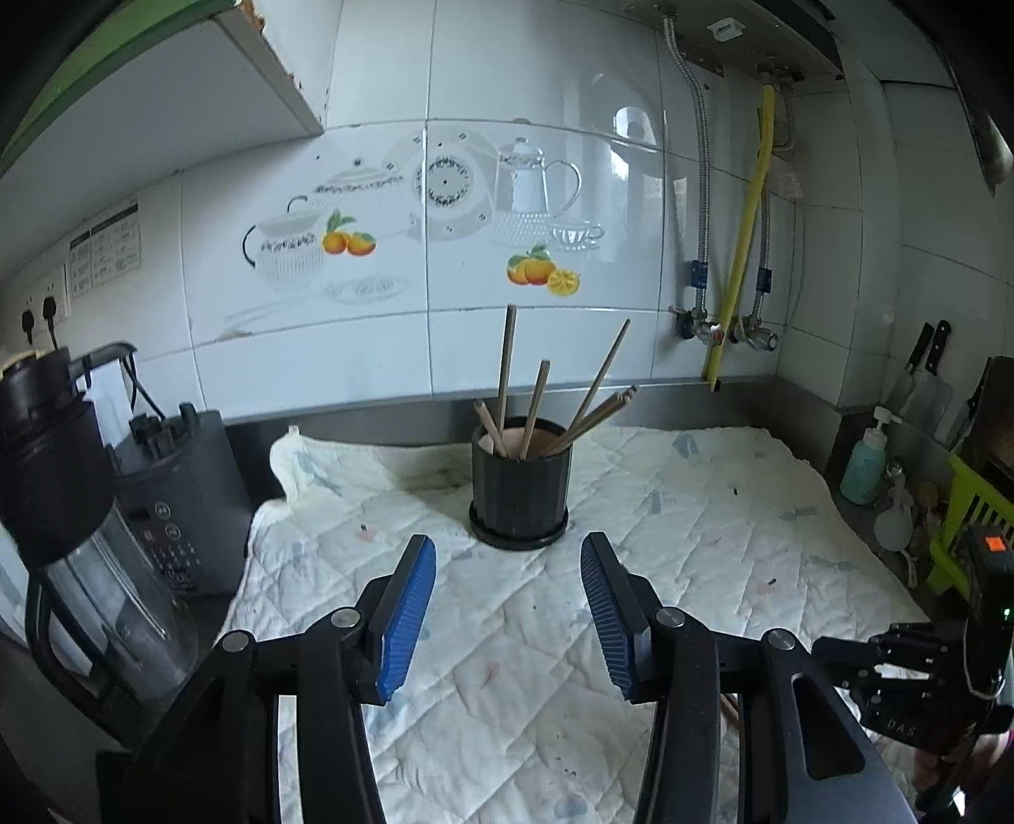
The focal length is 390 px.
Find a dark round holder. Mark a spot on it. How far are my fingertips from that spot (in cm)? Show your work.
Where the fingertips would meet: at (507, 542), depth ≈ 13.1 cm
Dark round holder: at (519, 499), depth ≈ 38.3 cm
Ahead = object depth − fingertip depth = 38.3 − 13.1 = 25.2 cm
Right of the fingertips ≈ 1.2 cm
Down from the fingertips ≈ 2.3 cm
Straight-line distance = √(ahead² + right² + down²) = √(25.2² + 1.2² + 2.3²) = 25.3 cm
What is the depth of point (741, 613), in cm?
30.5
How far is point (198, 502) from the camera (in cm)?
28.2
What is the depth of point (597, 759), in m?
0.199
